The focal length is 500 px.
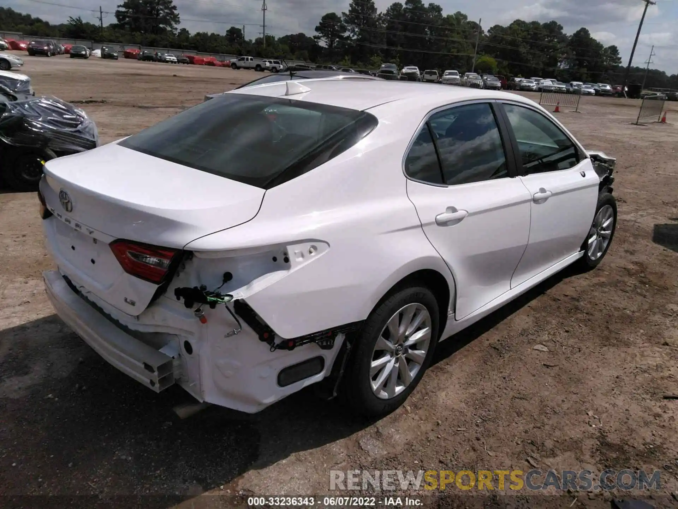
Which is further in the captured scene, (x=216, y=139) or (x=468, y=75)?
(x=468, y=75)

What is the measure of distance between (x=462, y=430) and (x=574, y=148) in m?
2.73

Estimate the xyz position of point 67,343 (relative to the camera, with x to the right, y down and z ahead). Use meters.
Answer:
(-1.86, 0.60, 3.41)

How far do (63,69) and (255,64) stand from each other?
102 ft

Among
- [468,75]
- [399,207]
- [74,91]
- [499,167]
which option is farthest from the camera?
[468,75]

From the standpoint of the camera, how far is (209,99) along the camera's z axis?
11.6 feet

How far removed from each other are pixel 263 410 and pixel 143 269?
1.19 meters

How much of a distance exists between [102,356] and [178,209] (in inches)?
36.9

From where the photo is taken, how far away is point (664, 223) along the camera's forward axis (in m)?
6.75

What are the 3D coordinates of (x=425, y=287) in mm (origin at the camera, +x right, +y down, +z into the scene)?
(478, 181, 2760)

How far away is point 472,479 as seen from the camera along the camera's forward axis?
249cm

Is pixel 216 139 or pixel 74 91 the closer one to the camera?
pixel 216 139

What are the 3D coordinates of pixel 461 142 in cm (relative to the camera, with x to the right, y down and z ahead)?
(76, -70, 310)

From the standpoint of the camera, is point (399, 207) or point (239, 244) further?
point (399, 207)

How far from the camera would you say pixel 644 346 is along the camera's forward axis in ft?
12.3

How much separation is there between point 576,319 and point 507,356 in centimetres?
94

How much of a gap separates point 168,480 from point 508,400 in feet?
6.54

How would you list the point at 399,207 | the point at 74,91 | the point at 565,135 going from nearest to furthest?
the point at 399,207 → the point at 565,135 → the point at 74,91

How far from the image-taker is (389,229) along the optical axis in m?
2.47

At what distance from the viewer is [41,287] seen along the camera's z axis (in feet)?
13.7

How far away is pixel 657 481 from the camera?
2.53 m

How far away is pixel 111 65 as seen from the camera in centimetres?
4450

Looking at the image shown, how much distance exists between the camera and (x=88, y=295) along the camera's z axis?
101 inches
